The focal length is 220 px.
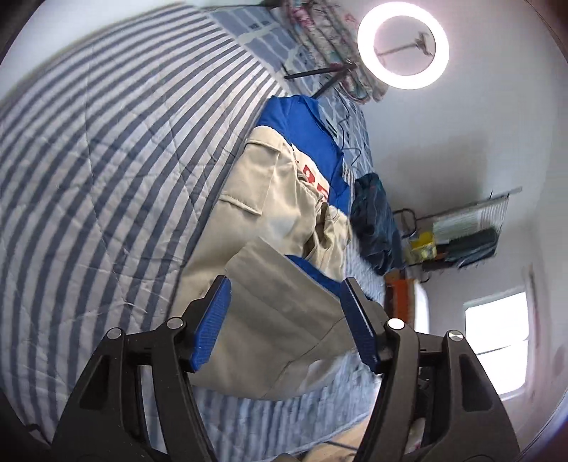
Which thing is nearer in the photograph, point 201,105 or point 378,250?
point 201,105

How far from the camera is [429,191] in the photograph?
6.978 feet

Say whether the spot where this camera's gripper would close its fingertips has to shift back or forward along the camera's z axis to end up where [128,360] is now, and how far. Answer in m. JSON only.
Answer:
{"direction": "back", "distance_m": 0.073}

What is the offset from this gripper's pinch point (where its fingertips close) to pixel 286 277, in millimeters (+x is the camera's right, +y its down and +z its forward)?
(2, 15, 71)

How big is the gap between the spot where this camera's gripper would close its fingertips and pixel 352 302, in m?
0.046

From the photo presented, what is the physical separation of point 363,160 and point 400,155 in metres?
1.233

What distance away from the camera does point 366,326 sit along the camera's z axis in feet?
0.263

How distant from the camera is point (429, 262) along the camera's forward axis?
8.058ft

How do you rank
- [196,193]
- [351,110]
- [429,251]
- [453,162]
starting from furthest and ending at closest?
[429,251] > [453,162] > [351,110] > [196,193]

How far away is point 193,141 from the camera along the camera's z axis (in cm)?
25.4

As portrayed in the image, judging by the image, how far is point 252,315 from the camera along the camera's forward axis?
0.668 ft

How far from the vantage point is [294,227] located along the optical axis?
1.084ft

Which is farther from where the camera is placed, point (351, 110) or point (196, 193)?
point (351, 110)

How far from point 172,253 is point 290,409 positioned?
0.299 m

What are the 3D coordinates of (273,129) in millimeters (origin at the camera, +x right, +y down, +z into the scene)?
(-17, -158, 339)

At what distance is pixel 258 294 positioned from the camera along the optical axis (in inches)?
7.87

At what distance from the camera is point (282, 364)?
8.29 inches

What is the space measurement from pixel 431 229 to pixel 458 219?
1.386ft

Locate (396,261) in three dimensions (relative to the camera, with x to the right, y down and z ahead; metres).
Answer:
(0.398, 0.130, 0.700)

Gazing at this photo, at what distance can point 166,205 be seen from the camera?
210mm

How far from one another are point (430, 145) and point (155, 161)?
2251 millimetres

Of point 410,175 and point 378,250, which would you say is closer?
point 378,250

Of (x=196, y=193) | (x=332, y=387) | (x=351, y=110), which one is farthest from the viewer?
(x=351, y=110)

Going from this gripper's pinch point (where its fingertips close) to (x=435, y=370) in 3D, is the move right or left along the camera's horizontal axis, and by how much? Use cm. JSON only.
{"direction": "right", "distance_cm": 6.1}

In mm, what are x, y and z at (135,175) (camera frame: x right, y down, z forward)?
(-156, -52, 186)

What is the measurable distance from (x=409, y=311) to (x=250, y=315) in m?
1.968

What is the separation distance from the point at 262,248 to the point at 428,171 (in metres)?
2.401
